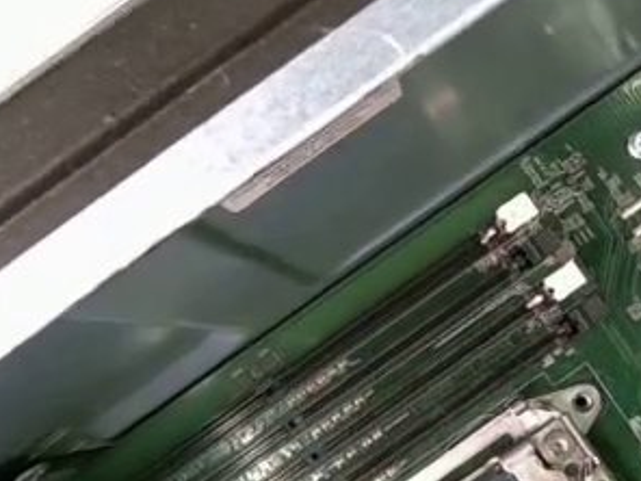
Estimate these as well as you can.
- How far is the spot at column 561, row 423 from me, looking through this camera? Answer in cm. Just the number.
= 21
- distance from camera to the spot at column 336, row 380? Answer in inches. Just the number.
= 9
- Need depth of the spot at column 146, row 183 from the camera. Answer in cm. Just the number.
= 8
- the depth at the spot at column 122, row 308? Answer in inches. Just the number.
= 6
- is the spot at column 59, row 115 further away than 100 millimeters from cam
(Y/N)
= N.
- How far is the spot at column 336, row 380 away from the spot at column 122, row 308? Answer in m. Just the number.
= 0.09
